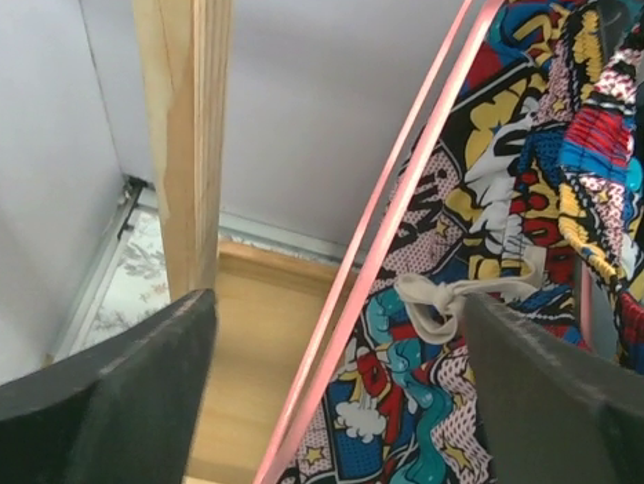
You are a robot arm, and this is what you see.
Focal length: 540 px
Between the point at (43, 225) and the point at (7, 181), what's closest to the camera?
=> the point at (7, 181)
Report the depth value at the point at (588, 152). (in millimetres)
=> approx. 240 millimetres
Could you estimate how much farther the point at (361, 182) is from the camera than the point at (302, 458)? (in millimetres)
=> approx. 117 millimetres
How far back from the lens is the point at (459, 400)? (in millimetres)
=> approx. 310 millimetres
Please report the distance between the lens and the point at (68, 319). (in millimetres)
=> approx. 559 millimetres
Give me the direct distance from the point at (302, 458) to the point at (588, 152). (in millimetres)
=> approx. 316 millimetres
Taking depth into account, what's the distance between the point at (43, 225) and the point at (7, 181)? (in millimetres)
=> approx. 81 millimetres
